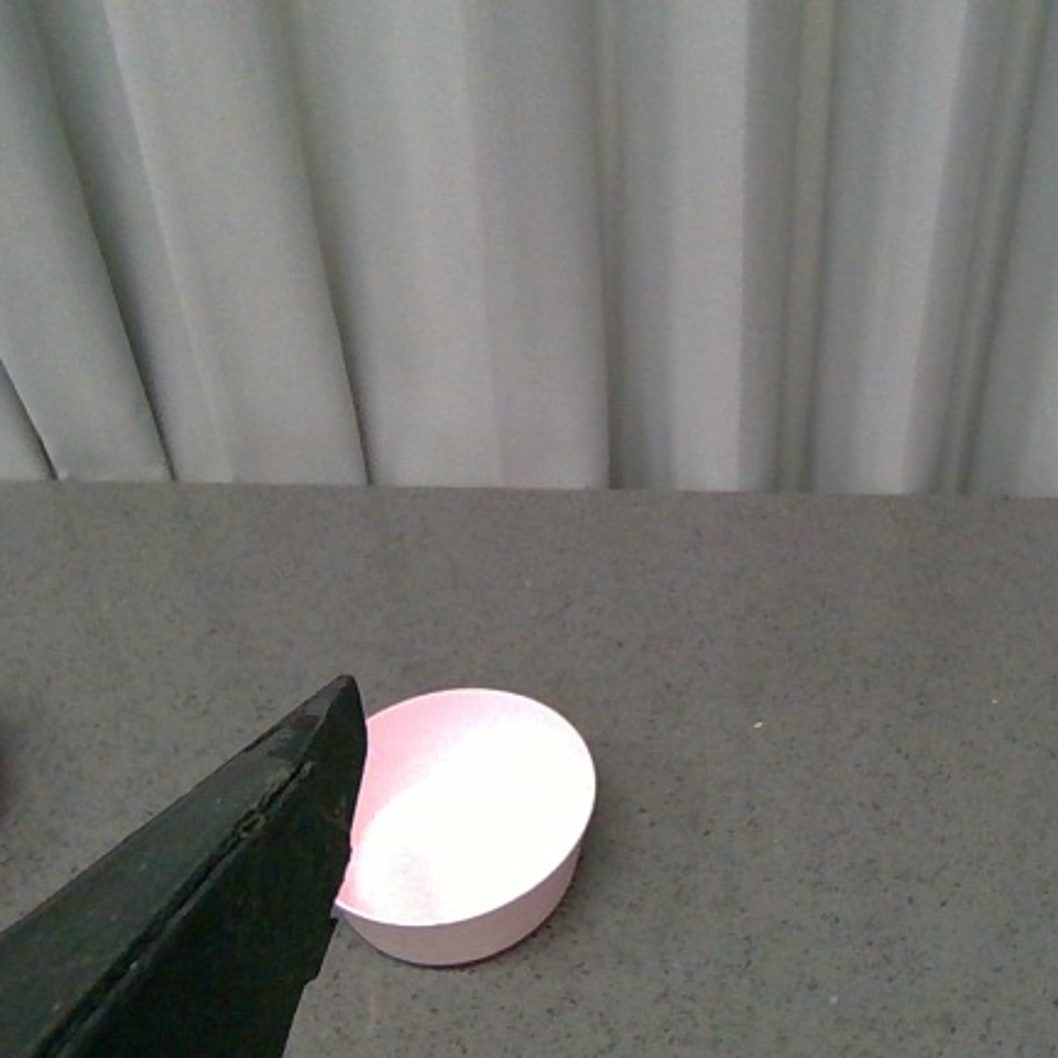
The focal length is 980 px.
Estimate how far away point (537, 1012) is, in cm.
36.9
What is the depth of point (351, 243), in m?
0.62
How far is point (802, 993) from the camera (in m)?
0.37
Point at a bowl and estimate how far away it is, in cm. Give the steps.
Pixel: (468, 814)
Opposite edges: (444, 965), (495, 693)
Span in the image = sqrt((495 - 444)^2 + (965 - 693)^2) = 277 px
Real span: about 11.9 cm
Distance = focal length * real span / span in the image = 980 * 11.9 / 277 = 42.1 cm
